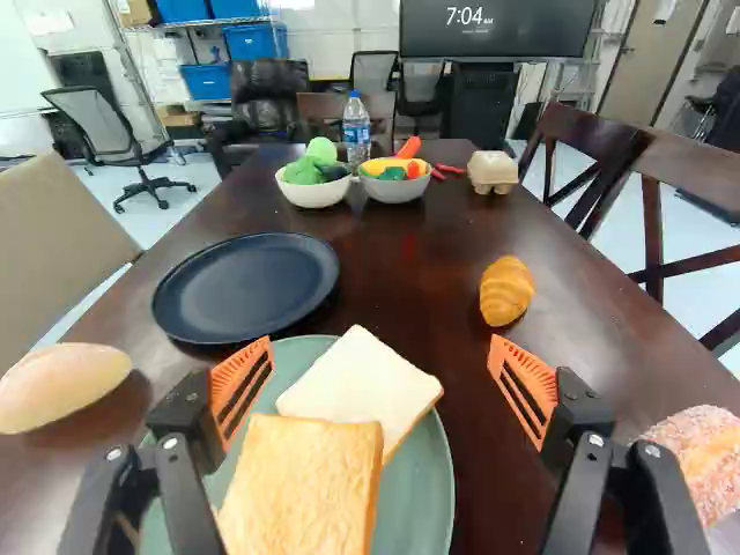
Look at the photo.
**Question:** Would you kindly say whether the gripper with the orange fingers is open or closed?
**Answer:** It is open.

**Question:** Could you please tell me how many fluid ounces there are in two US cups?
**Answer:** There are 16 US fluid ounces in two US cups.

**Question:** ok so the toast slice seen at [301, 481] and the dark blue plate seen at [246, 286], which one is further away from the camera in this shot
**Answer:** The dark blue plate.

**Question:** Pixel [671, 42] and the green plate seen at [443, 508]: distance, in centimetres? Round it. Say it as you would aloud.
**Answer:** Five hundred sixty-five centimetres.

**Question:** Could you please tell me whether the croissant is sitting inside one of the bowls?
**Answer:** No, it isn't.

**Question:** What's the depth of the spot seen at [428, 249] in this frame, in centimetres? Round it. Say it as you would aloud.
**Answer:** Forty-eight centimetres.

**Question:** Find the depth of pixel [467, 118]. (Unit: centimetres) Round it. Say it as you would aloud.
**Answer:** Two hundred eighty-two centimetres.

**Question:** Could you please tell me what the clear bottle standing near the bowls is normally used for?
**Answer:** It is normally used for holding drinking water.

